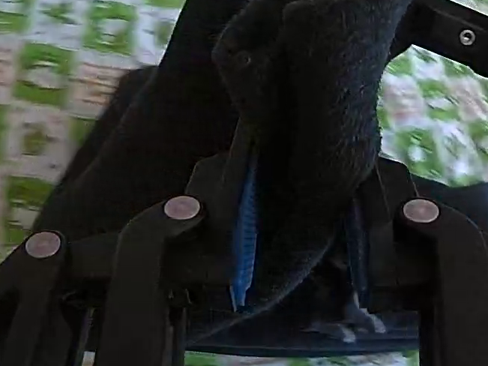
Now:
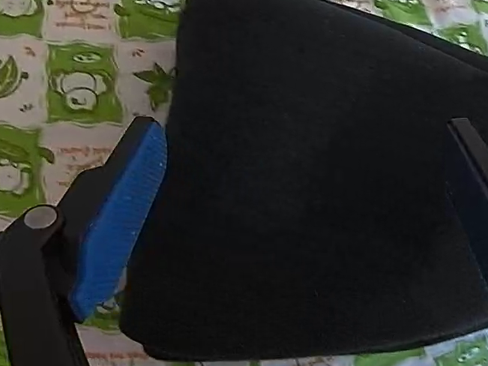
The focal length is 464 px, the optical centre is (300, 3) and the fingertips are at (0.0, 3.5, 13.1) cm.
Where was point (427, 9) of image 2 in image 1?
[388, 114]
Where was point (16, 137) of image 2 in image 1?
[42, 189]
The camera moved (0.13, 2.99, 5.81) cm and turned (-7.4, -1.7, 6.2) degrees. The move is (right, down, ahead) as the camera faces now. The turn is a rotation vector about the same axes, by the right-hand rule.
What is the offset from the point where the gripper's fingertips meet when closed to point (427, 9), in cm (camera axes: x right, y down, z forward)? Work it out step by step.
In image 1: (388, 114)
Lens distortion: too large to triangulate
Depth by eye ≈ 31.3 cm
Right of the camera ≈ 8.8 cm
Down from the camera ≈ 0.4 cm
Offset = (right, down, depth) - fingertips = (8.8, 0.4, 31.3) - (0.0, 3.5, 13.1) = (8.8, -3.1, 18.2) cm
Between the fingers? no
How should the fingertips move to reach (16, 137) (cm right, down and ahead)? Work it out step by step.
In image 1: (42, 189)
Lens distortion: significant, but it mostly cancels in the depth
Without the rotation = (42, 189) rotated by (7.4, 1.7, -6.2) degrees = (88, 144)
Parallax in x = 88 - 16 = 72 px
Pixels from centre = 88 - 300 = -212 px
Depth = (focal length · move right - pixels from centre · move ahead) / parallax = (464 · 0.13 - (-212) · 5.81) / 72 = (60.32 - (-1231.72)) / 72 = 1292.04 / 72 = 17.9 cm
Right of the camera ≈ -13.2 cm
Down from the camera ≈ 6.2 cm
Offset = (right, down, depth) - fingertips = (-13.2, 6.2, 17.9) - (0.0, 3.5, 13.1) = (-13.2, 2.7, 4.8) cm
Between the fingers? no
